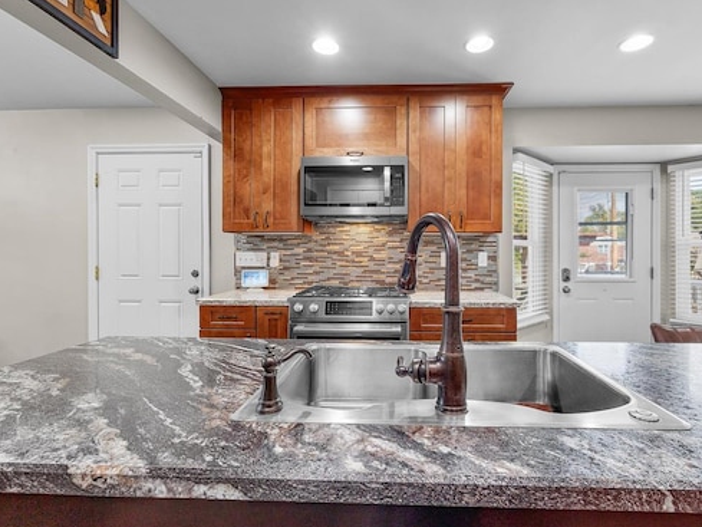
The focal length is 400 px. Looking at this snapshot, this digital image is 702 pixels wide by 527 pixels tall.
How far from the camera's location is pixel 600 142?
3.20 metres

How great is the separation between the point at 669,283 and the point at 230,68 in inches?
167

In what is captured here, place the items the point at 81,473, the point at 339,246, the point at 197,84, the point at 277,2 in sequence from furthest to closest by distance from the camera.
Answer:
the point at 339,246 → the point at 197,84 → the point at 277,2 → the point at 81,473

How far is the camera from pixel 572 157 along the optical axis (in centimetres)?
349

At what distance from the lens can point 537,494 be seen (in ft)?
1.78

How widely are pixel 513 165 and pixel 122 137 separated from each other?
3443 millimetres

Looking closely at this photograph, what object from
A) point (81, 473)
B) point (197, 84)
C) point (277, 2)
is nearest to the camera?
point (81, 473)

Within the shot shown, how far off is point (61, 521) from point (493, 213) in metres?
2.80

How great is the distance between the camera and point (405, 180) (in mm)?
2847

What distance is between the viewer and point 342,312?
2686 mm

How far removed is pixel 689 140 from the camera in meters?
3.11

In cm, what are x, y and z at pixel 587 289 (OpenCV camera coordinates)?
(229, 25, 365)

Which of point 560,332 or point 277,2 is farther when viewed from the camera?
point 560,332

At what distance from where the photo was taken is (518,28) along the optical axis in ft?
7.02

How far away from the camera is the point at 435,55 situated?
2.48 meters

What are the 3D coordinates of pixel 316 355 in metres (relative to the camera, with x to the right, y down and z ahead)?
(-0.10, 0.29, 1.28)

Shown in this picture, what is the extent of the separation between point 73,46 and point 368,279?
229 cm

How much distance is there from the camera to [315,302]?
2.71m

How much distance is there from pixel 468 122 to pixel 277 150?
4.79 feet

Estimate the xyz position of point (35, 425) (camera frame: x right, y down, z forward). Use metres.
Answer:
(-0.58, 0.30, 0.79)

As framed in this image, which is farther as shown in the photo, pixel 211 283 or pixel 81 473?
pixel 211 283

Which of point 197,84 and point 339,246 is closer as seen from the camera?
point 197,84

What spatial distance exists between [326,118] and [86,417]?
2.64 meters
